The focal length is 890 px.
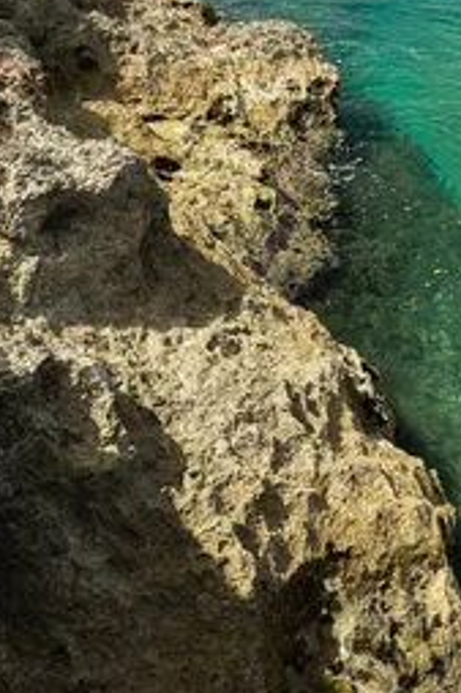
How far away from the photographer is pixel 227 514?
7.75m

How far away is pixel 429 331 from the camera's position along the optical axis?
13.8m

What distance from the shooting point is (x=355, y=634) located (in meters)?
7.91

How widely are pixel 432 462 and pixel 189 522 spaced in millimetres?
5008

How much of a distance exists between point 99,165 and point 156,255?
4.89 feet

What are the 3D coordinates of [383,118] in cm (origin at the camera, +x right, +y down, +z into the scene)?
(374, -558, 2110)

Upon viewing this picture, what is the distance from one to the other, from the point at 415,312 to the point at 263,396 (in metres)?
6.18

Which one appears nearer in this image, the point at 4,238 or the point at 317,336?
the point at 4,238

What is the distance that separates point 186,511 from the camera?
7684mm

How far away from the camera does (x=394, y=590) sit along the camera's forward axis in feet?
26.5

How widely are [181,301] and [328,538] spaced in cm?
299

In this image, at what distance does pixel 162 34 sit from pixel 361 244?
6.29 metres

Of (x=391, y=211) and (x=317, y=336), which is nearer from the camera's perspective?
(x=317, y=336)

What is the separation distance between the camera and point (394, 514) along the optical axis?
27.0ft

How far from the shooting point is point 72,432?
7.25m

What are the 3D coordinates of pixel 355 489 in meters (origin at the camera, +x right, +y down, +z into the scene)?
(1.15, 1.27, 8.41)

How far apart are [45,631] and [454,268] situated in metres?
10.2

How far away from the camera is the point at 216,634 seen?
738 cm

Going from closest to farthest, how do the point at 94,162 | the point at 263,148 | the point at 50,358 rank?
1. the point at 50,358
2. the point at 94,162
3. the point at 263,148

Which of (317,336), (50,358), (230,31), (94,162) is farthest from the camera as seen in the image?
(230,31)

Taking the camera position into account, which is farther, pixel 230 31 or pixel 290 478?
pixel 230 31

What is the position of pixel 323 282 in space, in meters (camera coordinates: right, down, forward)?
(1.53, -1.09, 14.60)

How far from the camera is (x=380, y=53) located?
83.9 ft
